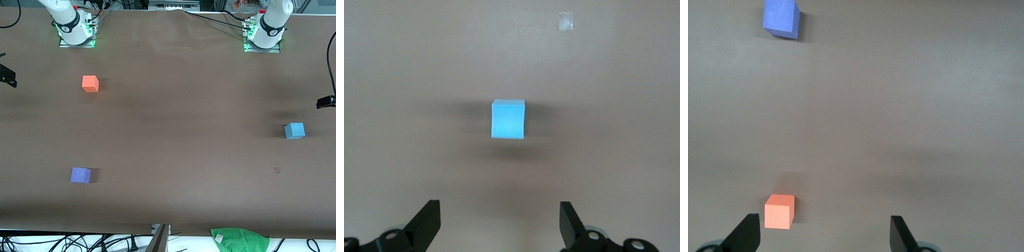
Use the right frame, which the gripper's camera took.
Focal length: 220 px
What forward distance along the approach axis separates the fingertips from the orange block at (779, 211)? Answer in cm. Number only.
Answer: 35.9
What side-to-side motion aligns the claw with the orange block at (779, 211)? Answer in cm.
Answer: 13.5 to the left
